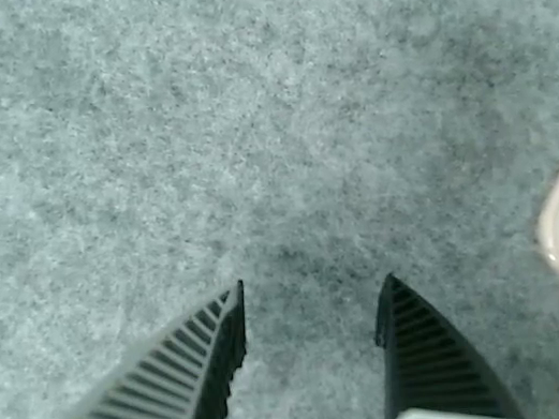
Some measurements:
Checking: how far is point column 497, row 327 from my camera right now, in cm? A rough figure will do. 13 centimeters.
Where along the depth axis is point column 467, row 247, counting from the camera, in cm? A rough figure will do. 13 centimeters.
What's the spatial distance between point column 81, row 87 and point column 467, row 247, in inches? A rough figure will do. 4 inches.
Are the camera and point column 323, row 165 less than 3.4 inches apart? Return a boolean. False
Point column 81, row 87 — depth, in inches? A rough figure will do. 5 inches.
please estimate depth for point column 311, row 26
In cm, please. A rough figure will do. 13 centimeters.
